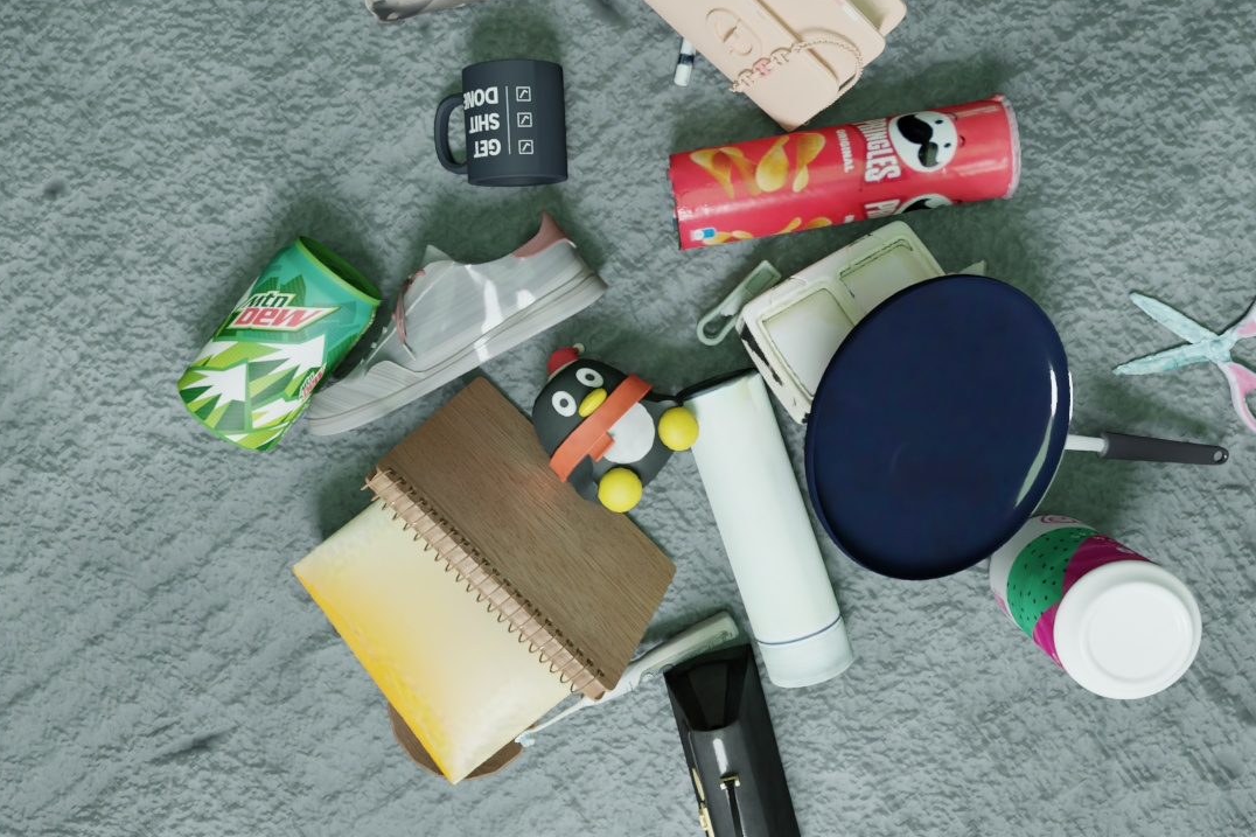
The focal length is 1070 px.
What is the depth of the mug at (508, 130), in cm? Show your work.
Endpoints: (433, 125), (566, 125)
True span: about 9.4 cm
Span in the image = 566 - 433 = 133 px
Distance from the camera = focal length * true span / span in the image = 1070 * 9.4 / 133 = 75.6 cm
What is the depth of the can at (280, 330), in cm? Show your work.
Endpoints: (346, 261), (212, 432)
True span: about 15.8 cm
Span in the image = sqrt((346 - 212)^2 + (432 - 261)^2) = 217 px
Distance from the camera = focal length * true span / span in the image = 1070 * 15.8 / 217 = 77.9 cm
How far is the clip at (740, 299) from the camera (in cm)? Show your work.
Endpoints: (699, 340), (776, 268)
True span: about 7.7 cm
Span in the image = sqrt((776 - 699)^2 + (340 - 268)^2) = 105 px
Distance from the camera = focal length * true span / span in the image = 1070 * 7.7 / 105 = 78.5 cm
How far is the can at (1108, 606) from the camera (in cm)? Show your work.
Endpoints: (1020, 529), (1179, 678)
True span: about 14.8 cm
Span in the image = sqrt((1179 - 1020)^2 + (678 - 529)^2) = 218 px
Distance from the camera = focal length * true span / span in the image = 1070 * 14.8 / 218 = 72.6 cm
